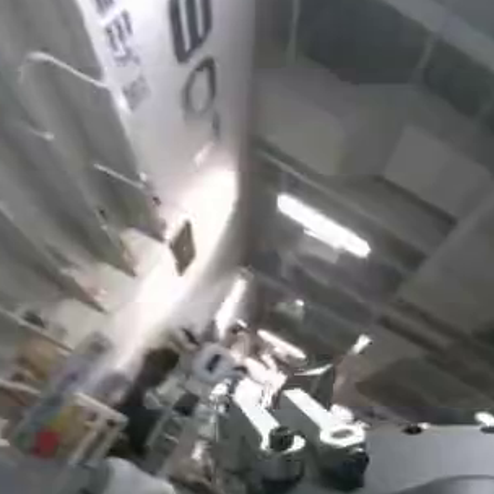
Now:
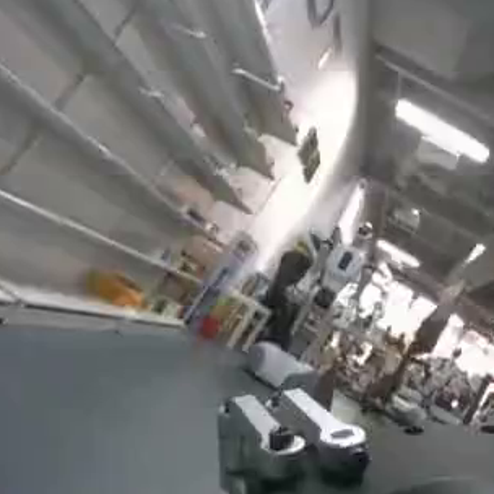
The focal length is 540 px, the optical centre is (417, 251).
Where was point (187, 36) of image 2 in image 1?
[32, 136]
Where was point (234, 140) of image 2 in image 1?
[91, 237]
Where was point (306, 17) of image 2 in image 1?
[180, 116]
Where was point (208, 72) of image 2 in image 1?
[58, 171]
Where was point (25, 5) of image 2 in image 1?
out of view
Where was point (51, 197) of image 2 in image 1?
out of view
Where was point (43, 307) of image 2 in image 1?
out of view
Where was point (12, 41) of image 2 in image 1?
out of view
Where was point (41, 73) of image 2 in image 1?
out of view
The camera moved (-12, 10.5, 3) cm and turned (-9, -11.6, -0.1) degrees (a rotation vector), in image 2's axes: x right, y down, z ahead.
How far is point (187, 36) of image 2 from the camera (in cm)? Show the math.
In image 1: (32, 136)
Lens distortion: too large to triangulate
Depth by eye ≈ 246.5 cm
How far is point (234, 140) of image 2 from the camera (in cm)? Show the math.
In image 1: (91, 237)
Lens distortion: small
With the camera's turn undone = (91, 237) rotated by (9, 11.6, 0.1) degrees = (222, 156)
Shift in y = 156 - 140 = 16 px
Pixels from centre = 156 - 251 = -95 px
Depth = (focal length * move down - pixels from centre * move ahead) / shift = (540 * 10.5 - (-95) * 3) / 16 = (5670 - (-285)) / 16 = 5955 / 16 = 372.2 cm
